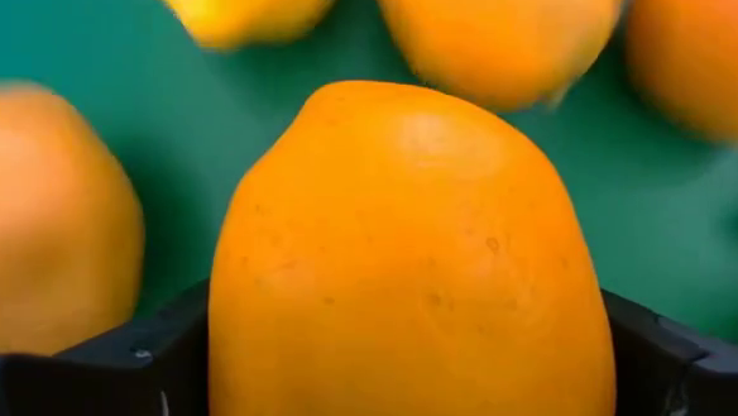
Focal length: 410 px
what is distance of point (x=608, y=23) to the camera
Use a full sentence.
From the viewpoint of this photo, point (x=608, y=23) is 4.0 inches away.
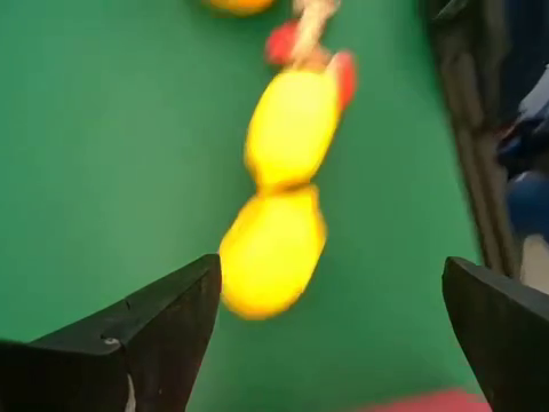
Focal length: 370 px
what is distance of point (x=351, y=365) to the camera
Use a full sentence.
From the viewpoint of this photo, point (x=351, y=365) is 8.8 inches away.
